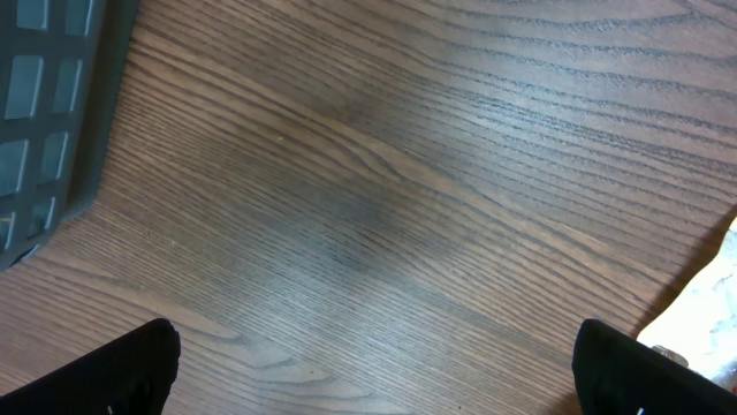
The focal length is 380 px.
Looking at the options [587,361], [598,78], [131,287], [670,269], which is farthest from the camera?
[131,287]

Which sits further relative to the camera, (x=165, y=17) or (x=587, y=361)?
(x=165, y=17)

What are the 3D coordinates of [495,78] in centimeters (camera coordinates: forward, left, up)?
(20.2, -6.8, 7.0)

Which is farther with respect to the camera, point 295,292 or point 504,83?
point 295,292

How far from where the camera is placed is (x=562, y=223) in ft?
0.716

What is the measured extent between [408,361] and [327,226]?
4.26 inches

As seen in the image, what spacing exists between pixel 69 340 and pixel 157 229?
0.127m

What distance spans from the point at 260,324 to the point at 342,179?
119mm

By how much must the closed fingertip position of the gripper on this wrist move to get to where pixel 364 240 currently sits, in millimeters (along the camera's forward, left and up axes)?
(139, 2, 14)

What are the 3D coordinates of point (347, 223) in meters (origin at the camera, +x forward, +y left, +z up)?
(0.232, 0.014, -0.009)

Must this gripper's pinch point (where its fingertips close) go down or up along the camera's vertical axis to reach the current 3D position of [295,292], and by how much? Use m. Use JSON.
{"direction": "down", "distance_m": 0.022}

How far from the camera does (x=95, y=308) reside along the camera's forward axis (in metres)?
0.271

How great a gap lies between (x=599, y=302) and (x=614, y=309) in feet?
0.035

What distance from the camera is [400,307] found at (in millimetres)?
243

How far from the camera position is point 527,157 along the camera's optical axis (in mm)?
211

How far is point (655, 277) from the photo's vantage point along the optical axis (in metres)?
0.221

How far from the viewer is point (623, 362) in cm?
7.0

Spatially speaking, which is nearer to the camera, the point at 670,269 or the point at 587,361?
the point at 587,361

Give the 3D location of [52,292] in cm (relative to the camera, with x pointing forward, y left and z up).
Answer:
(27.2, 23.3, -6.1)

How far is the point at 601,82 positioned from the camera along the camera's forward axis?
0.197m

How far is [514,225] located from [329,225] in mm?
111

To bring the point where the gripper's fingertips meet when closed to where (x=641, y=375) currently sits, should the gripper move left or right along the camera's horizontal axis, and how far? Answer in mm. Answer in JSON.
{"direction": "right", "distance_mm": 50}

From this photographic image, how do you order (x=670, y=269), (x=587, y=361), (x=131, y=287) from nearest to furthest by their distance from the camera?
(x=587, y=361) < (x=670, y=269) < (x=131, y=287)

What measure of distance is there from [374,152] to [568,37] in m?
0.118

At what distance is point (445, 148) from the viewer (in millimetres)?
214

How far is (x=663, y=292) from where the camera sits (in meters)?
0.222

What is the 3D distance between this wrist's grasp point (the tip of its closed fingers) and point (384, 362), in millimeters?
176
